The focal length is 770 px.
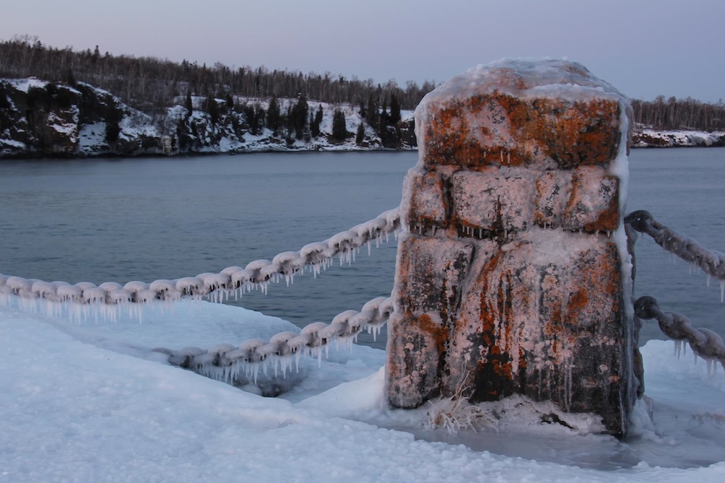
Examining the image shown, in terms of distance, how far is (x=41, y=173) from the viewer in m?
54.4

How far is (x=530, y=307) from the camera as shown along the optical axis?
13.7 feet

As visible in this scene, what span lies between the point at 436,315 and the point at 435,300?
0.08 meters

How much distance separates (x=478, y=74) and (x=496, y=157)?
495mm

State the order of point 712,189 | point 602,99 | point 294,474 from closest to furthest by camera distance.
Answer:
1. point 294,474
2. point 602,99
3. point 712,189

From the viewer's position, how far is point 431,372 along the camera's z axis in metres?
4.37

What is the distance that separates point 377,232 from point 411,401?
1.16m

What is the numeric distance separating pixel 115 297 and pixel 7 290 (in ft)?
3.27

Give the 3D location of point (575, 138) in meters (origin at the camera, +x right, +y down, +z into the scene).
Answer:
(1.12, -0.54, 4.08)

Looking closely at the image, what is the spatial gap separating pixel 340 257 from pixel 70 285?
6.89 ft

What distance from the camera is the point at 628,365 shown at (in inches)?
167

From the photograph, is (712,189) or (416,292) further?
(712,189)

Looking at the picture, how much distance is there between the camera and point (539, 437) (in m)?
4.14

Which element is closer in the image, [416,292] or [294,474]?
[294,474]

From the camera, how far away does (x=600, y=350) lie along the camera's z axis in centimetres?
410

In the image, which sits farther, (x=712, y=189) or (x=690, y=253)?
(x=712, y=189)

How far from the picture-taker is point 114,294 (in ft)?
18.5

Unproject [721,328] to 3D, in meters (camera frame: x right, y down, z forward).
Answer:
(5.58, 1.35, 12.10)

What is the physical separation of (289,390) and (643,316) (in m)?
2.53

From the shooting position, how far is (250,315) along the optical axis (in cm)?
822

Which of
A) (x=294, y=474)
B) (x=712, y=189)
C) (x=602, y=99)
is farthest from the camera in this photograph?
(x=712, y=189)

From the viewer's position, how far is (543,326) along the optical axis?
4161 mm

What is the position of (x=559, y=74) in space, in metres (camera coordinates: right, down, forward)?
(1.10, -0.94, 4.37)
